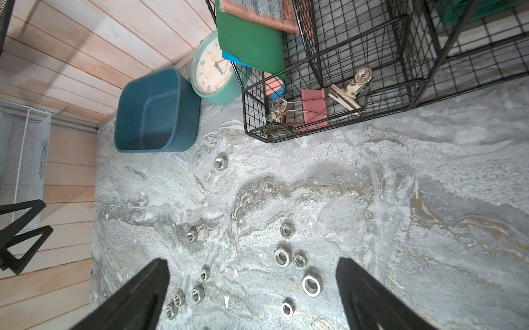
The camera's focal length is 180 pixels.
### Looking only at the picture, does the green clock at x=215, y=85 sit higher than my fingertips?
yes

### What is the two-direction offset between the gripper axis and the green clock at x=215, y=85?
left: 7.6 cm / up: 5.4 cm

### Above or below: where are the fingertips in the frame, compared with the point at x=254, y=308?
above

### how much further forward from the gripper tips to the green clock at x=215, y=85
31.4 cm

